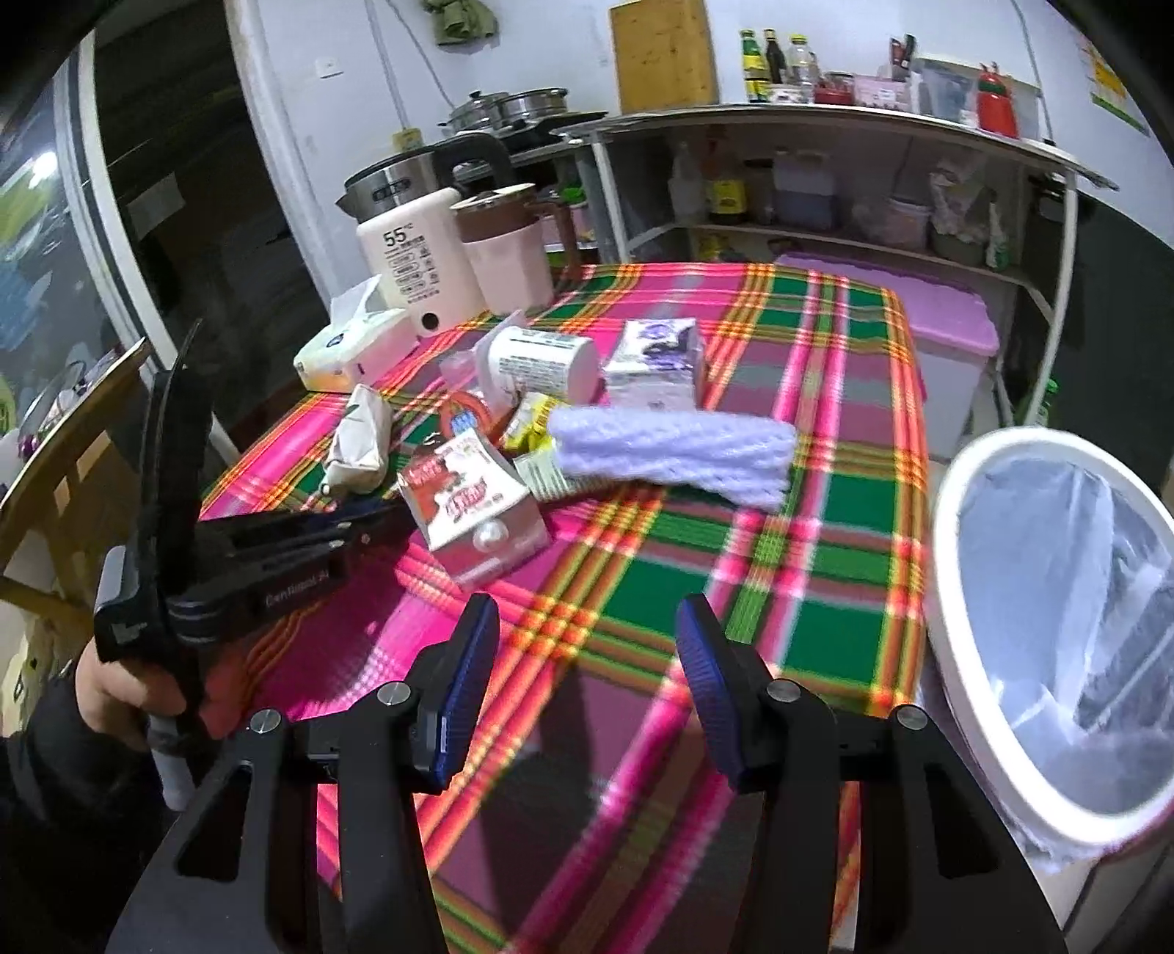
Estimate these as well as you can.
What's the small carton at pixel (478, 518)'s width?
A) 4.9 centimetres
B) 20.4 centimetres
C) 10.0 centimetres
Answer: A
Please report the distance between the lens and the small carton at pixel (478, 518).
A) 18.5 centimetres
B) 9.4 centimetres
C) 4.8 centimetres
Answer: A
